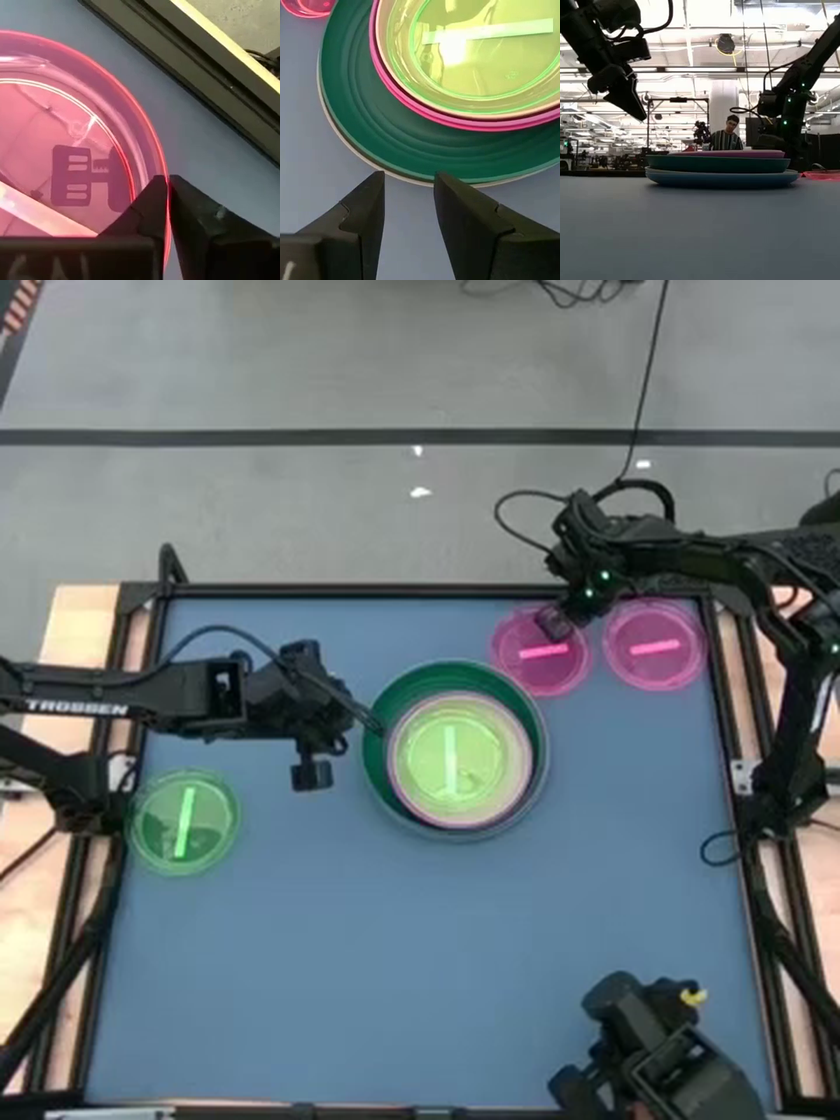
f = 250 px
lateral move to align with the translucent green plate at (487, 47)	Right: 6.9 cm.
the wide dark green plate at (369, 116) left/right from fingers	Left: 2.7 cm.
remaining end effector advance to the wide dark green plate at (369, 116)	12.4 cm.
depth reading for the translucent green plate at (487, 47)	19.8 cm.
